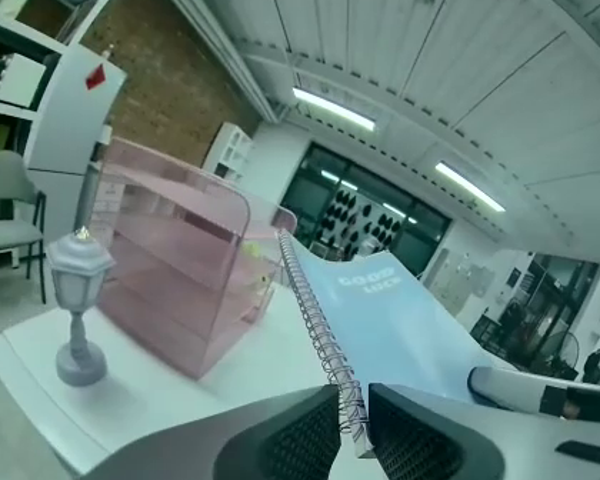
| line length the surface at column 185, row 113 to the surface at column 549, row 235 | 588 cm |
| the surface at column 533, row 263 distance from viewpoint | 319 cm |
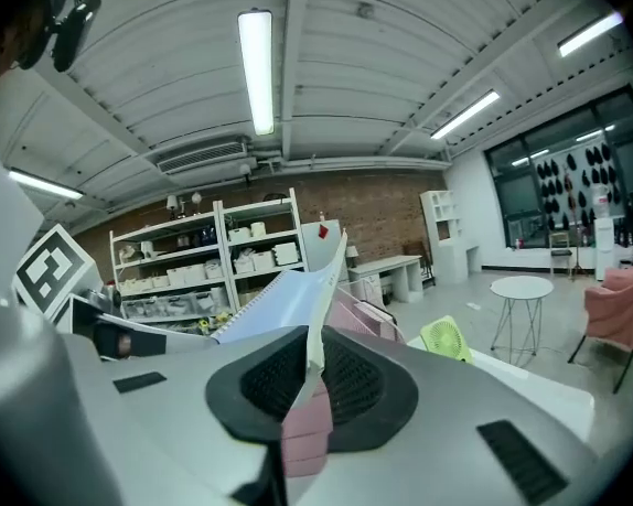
| line length the surface at column 306, row 127 to the surface at column 407, row 148 | 225 cm |
| the surface at column 306, row 127 distance from viewpoint | 204 cm |
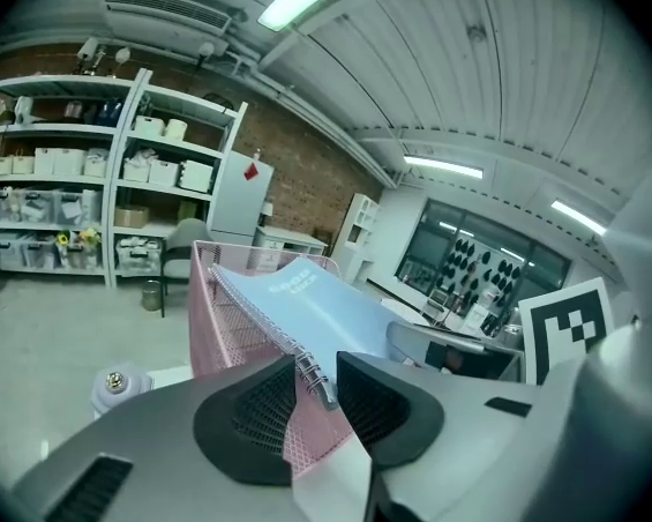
| line length the surface at column 210, row 119 to the surface at column 222, row 139 | 31 cm |
| the surface at column 222, row 139 distance from viewpoint | 172 cm |
